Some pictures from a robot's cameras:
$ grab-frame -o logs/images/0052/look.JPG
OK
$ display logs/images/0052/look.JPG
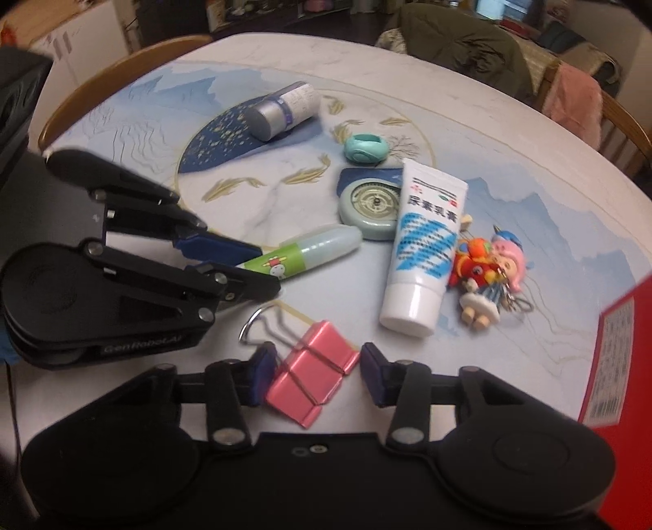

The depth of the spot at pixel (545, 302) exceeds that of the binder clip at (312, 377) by 5.0 cm.
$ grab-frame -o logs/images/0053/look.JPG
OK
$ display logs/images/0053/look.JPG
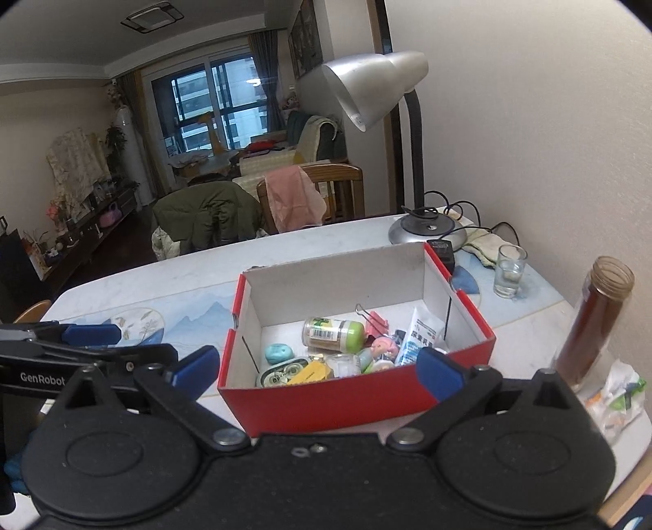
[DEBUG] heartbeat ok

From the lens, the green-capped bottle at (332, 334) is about 39.7 cm away.
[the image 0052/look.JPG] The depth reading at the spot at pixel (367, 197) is 21.2 cm.
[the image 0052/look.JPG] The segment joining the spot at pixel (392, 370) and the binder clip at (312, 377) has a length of 4.8 cm.
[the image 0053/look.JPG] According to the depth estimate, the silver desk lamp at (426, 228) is 62.3 cm from the camera.
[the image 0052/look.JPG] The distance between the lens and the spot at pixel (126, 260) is 10.4 cm.
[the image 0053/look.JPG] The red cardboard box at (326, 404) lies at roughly 28.2 cm from the camera.
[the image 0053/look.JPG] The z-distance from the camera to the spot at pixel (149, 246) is 285.1 cm.
